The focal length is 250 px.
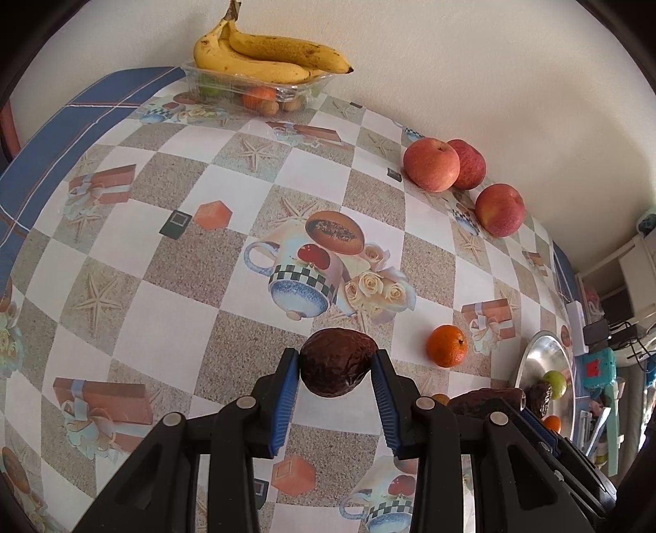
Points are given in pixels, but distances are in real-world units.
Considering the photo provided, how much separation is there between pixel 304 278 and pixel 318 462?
13.3 cm

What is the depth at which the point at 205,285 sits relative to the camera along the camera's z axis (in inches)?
6.32

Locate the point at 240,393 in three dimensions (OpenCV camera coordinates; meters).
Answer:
(-0.058, 0.067, 0.143)

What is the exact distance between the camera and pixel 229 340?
0.15 meters

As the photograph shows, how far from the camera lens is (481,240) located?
0.29 meters

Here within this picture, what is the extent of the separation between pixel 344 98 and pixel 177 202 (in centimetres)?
32.1

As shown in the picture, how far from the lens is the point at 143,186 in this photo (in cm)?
16.4

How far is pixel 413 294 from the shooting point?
216 mm

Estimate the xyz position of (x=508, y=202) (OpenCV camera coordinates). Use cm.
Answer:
(23.6, -11.6, 26.3)

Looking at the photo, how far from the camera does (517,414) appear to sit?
9.4 cm

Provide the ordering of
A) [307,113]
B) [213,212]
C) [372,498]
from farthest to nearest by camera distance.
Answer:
1. [307,113]
2. [213,212]
3. [372,498]

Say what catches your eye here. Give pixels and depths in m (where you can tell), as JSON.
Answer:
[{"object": "clear plastic tray", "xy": [254, 88]}, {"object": "patterned tablecloth", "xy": [185, 295], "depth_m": 0.153}, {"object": "dark brown wrinkled date", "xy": [337, 363], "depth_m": 0.108}]

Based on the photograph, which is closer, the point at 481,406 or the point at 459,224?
the point at 481,406

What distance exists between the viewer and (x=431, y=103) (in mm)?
302

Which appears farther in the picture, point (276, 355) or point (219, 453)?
point (276, 355)

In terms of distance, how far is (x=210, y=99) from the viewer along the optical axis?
0.781 feet

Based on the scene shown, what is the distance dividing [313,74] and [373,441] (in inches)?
15.27

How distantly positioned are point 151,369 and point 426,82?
1.569ft
